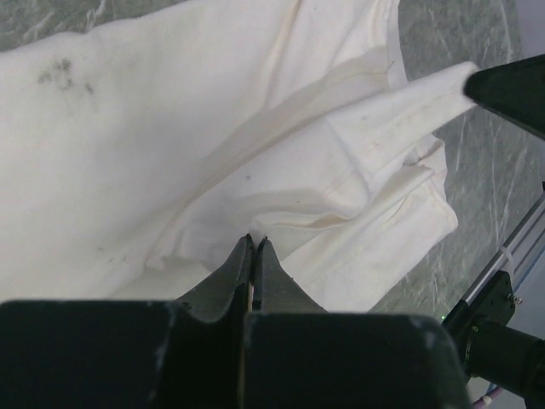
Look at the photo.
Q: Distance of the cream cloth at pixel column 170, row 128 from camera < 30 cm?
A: yes
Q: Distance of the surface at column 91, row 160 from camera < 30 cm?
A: yes
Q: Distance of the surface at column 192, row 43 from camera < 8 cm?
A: no
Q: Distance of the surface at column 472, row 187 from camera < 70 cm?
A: yes
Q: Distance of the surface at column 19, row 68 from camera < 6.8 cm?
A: no
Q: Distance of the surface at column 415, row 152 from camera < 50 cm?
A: yes
